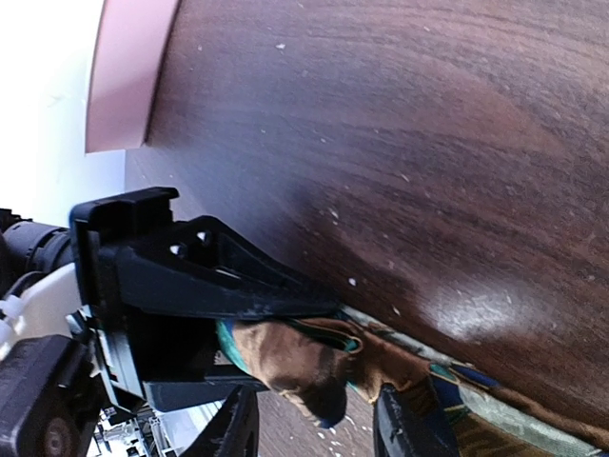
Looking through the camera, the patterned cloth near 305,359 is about 10 centimeters away.
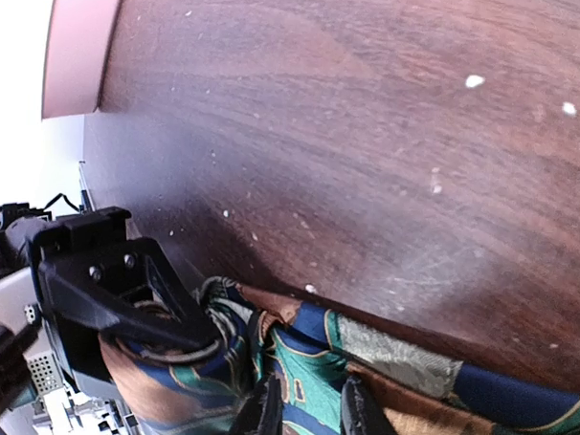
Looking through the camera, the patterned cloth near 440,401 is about 7 centimeters away.
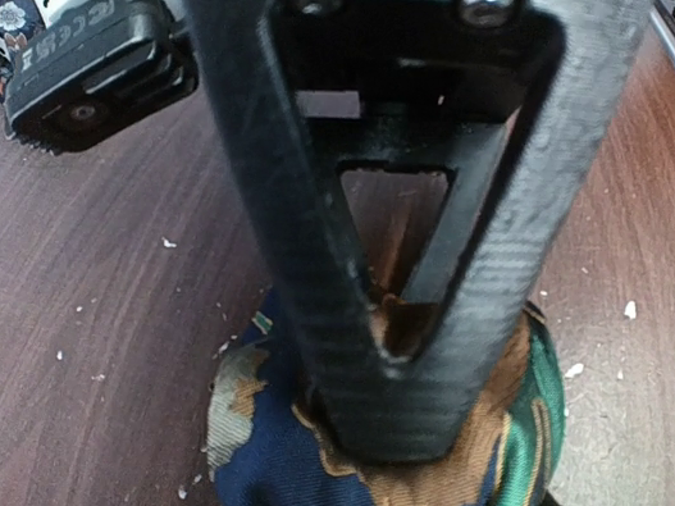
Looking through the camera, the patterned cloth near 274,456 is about 5 centimeters away.
